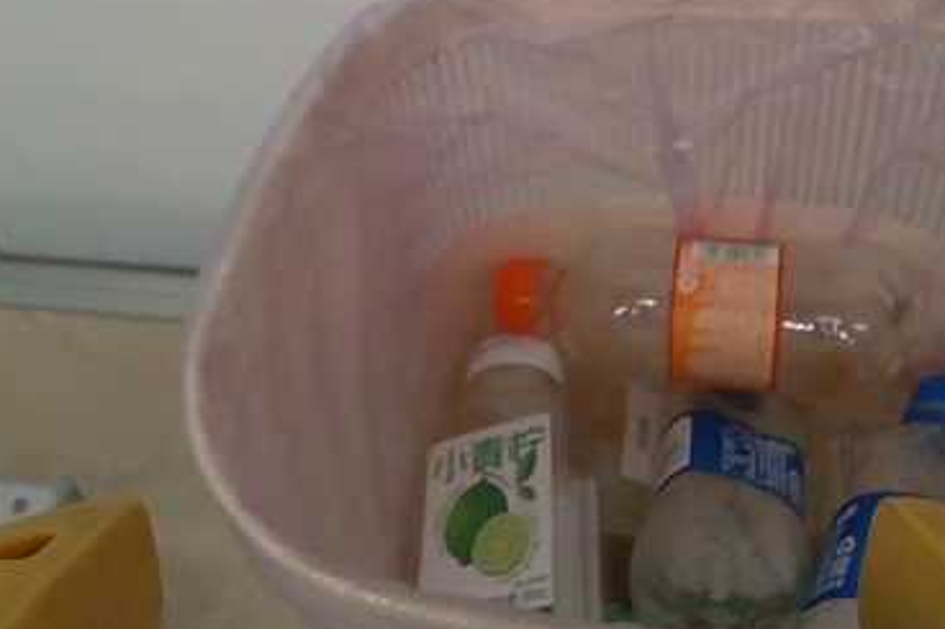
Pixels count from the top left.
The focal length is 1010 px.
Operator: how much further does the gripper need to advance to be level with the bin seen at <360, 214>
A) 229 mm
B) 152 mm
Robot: A)
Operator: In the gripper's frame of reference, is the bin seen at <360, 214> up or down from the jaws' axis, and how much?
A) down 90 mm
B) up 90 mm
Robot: A)
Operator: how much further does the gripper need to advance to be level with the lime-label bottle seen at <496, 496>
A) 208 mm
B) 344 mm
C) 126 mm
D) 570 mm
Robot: A)
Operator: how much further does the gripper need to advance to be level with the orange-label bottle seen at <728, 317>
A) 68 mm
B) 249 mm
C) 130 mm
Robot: B)
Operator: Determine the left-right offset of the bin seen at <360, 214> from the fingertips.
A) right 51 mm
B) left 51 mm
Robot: B)
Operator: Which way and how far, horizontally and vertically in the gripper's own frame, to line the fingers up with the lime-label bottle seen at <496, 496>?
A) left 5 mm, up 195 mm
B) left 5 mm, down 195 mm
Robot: B)
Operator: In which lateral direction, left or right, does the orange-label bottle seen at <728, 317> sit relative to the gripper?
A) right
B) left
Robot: A)
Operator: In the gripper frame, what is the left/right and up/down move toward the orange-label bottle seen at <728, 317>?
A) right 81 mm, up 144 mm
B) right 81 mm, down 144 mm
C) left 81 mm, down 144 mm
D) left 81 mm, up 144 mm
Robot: B)
